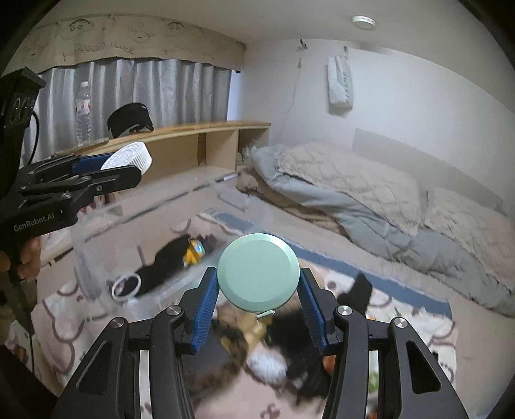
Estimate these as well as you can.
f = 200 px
For the mint-green lid seen at (258, 272), the width is 47 mm.
In the comparison between the white lid seen at (135, 153) and the mint-green lid seen at (258, 272), the closer to the camera is the mint-green lid.
